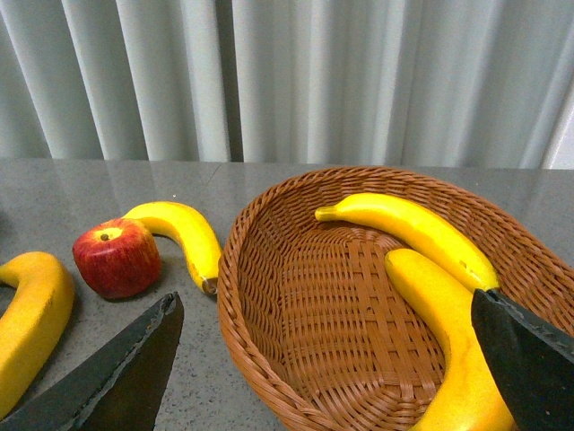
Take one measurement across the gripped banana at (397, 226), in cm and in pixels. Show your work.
Actual size ~ 16.5 cm
Edge pixels: (342, 200), (494, 271)
Size in the image = sqrt((494 - 342)**2 + (271 - 200)**2) = 168 px
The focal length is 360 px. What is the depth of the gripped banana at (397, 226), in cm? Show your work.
Distance = focal length * actual size / size in the image = 360 * 16.5 / 168 = 35.4 cm
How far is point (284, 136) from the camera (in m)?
0.64
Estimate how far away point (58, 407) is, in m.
0.06
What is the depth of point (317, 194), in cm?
40.7
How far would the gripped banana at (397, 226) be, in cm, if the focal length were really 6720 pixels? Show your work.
Distance = focal length * actual size / size in the image = 6720 * 16.5 / 168 = 660.0 cm
